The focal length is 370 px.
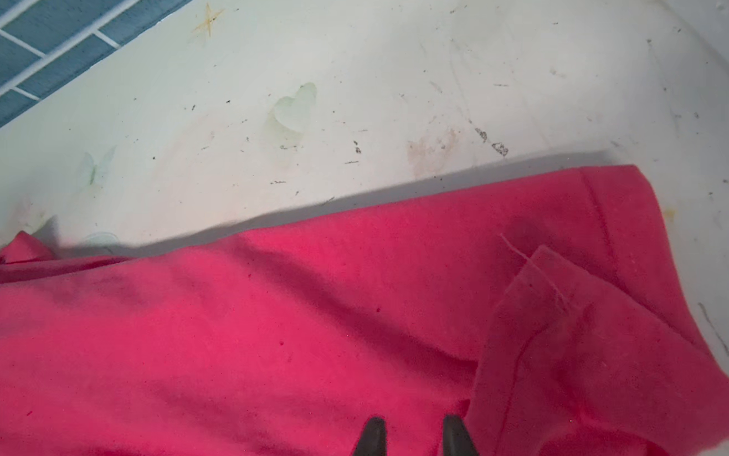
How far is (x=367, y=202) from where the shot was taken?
204 millimetres

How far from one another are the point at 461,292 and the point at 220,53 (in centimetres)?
25.6

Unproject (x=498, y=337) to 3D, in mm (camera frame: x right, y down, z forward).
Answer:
(52, 39, 140)

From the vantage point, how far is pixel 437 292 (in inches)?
6.36

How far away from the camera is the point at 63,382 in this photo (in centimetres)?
23.5

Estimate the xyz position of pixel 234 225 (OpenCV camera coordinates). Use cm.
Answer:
(-7.9, -0.2, 24.5)

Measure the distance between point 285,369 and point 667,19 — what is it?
23.5 centimetres

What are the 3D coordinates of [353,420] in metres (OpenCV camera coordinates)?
(-0.004, 0.078, 0.165)

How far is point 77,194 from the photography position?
334 millimetres

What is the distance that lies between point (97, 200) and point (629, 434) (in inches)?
14.46

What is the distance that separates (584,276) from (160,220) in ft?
0.877

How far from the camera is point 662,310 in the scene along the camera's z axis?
0.408ft

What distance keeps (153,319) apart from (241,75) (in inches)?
6.45

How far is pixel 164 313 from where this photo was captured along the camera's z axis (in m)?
0.217

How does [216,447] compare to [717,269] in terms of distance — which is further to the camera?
[216,447]

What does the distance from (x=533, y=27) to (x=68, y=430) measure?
32.6 centimetres

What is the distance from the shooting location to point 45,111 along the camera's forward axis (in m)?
0.396

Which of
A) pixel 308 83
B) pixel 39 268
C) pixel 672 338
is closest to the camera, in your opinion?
pixel 672 338

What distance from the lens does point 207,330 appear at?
206 mm

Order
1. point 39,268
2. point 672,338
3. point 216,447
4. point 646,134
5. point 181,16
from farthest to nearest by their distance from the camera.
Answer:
point 181,16, point 39,268, point 216,447, point 646,134, point 672,338

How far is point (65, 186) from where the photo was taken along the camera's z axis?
345 mm

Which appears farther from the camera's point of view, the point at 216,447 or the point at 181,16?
the point at 181,16

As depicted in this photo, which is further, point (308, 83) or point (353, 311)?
point (308, 83)
